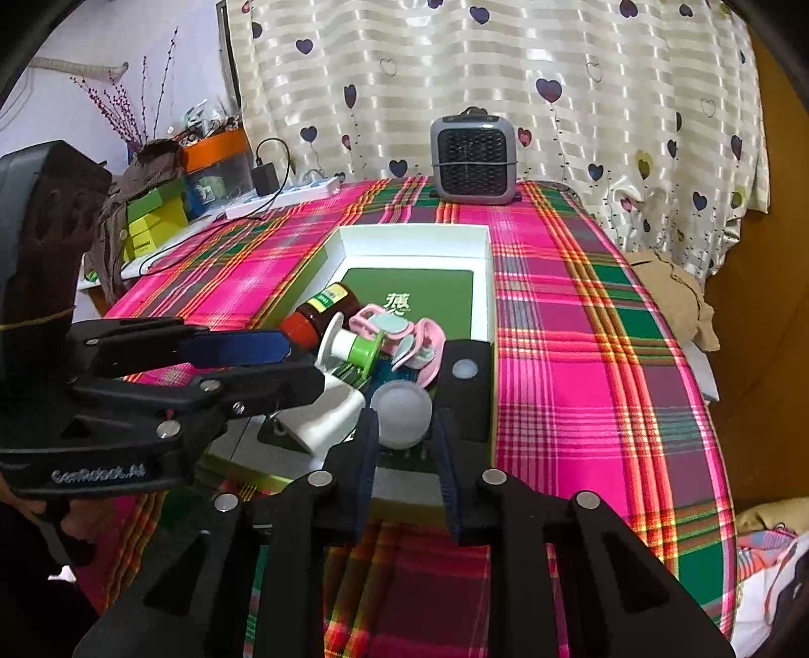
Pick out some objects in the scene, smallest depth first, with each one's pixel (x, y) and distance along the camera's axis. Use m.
pink plastic clip: [360, 324]; 0.193 m
brown glass bottle: [306, 326]; 0.196 m
green and white box: [443, 273]; 0.271 m
gray portable heater: [473, 151]; 0.353 m
yellow box: [147, 233]; 0.533 m
black power adapter: [265, 181]; 0.535 m
white power strip: [250, 203]; 0.544 m
clear bin with orange lid: [217, 168]; 0.659 m

